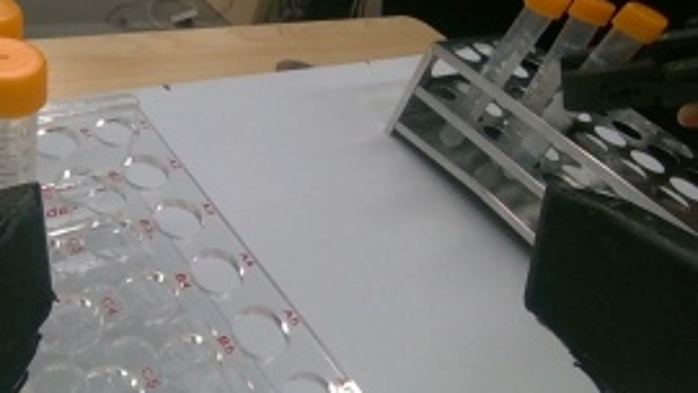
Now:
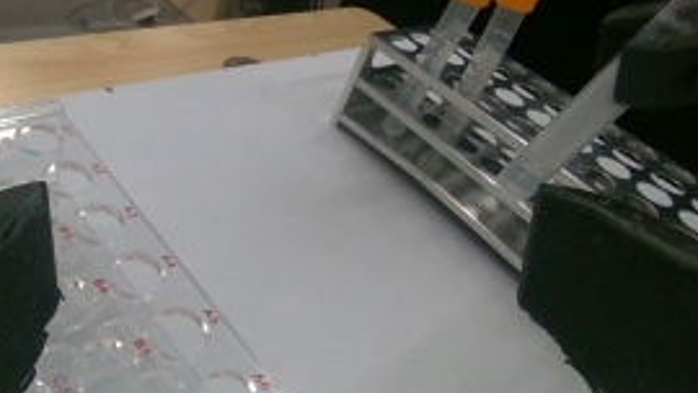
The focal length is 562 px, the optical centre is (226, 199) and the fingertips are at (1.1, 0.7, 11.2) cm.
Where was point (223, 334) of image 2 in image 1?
[304, 336]
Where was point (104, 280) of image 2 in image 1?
[185, 275]
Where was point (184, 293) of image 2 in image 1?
[263, 292]
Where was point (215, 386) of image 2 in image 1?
[298, 388]
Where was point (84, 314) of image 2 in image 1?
[165, 308]
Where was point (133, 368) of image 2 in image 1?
[216, 364]
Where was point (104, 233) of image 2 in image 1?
[182, 229]
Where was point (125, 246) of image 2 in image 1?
[203, 243]
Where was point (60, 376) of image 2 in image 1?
[148, 368]
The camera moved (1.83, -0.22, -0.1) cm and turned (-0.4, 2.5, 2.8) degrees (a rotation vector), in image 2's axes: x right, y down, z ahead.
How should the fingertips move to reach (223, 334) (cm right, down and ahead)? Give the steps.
Same point in image 1: (304, 336)
Lens distortion: small
With the camera's turn undone = (304, 336) rotated by (0.4, -2.5, -2.8) degrees = (285, 328)
Disparity in x = 285 - 223 = 62 px
Pixels from centre = 285 - 226 = 59 px
Depth = (focal length * move right - pixels from centre * move ahead) / disparity = (562 * 1.83 - 59 * (-0.1)) / 62 = (1028.46 - (-5.9)) / 62 = 1034.36 / 62 = 16.7 cm
Right of the camera = (x - centre x) * depth / focal length = (223 - 226) * 16.7 / 562 = -0.1 cm
Down from the camera = (y - centre y) * depth / focal length = (334 - 199) * 16.7 / 562 = 4.0 cm
From the fingertips = (right, down, depth) - fingertips = (-0.1, 4.0, 16.7) - (1.1, 0.7, 11.2) = (-1.2, 3.3, 5.5) cm
Between the fingers? no
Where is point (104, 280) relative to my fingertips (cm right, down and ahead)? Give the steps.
Same point in image 1: (185, 275)
Lens distortion: small
With the camera's turn undone = (185, 275) rotated by (0.4, -2.5, -2.8) degrees = (164, 274)
Disparity in x = 164 - 104 = 60 px
Pixels from centre = 164 - 226 = -62 px
Depth = (focal length * move right - pixels from centre * move ahead) / disparity = (562 * 1.83 - (-62) * (-0.1)) / 60 = (1028.46 - 6.2) / 60 = 1022.26 / 60 = 17.0 cm
Right of the camera = (x - centre x) * depth / focal length = (104 - 226) * 17.0 / 562 = -3.7 cm
Down from the camera = (y - centre y) * depth / focal length = (280 - 199) * 17.0 / 562 = 2.5 cm
From the fingertips = (right, down, depth) - fingertips = (-3.7, 2.5, 17.0) - (1.1, 0.7, 11.2) = (-4.8, 1.8, 5.8) cm
Between the fingers? no
